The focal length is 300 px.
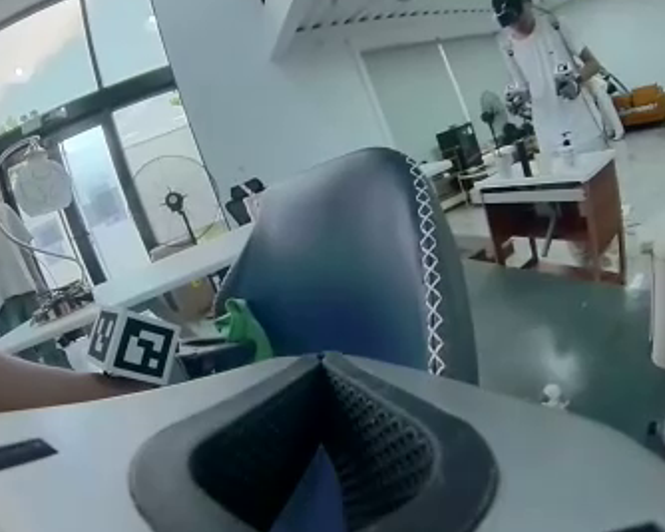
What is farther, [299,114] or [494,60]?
[494,60]

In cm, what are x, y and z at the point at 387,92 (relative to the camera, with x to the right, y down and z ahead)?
(75.7, -229.2, 358.1)

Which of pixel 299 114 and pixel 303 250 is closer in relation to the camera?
pixel 303 250

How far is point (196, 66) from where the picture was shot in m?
2.783

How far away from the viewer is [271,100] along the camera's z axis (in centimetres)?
312.6

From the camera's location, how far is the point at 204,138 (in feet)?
9.869

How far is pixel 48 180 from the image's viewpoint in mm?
483

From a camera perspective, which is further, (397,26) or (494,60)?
(494,60)

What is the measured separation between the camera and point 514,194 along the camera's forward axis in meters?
1.283

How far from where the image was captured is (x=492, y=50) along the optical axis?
4.084 meters

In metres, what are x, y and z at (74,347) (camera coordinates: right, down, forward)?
(-2.930, 1.065, 2.867)

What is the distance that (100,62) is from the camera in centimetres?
253.5

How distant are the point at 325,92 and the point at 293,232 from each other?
142.48 inches

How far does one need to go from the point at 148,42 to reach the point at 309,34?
2.041 m

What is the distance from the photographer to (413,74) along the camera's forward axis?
3672 millimetres

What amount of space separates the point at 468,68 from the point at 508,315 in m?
4.593

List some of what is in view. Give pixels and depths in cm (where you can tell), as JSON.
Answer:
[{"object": "person", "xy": [542, 88]}, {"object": "chair", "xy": [349, 258], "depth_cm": 24.8}, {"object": "cloth", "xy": [243, 333], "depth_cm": 40.8}]

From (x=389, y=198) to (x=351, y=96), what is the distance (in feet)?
12.532
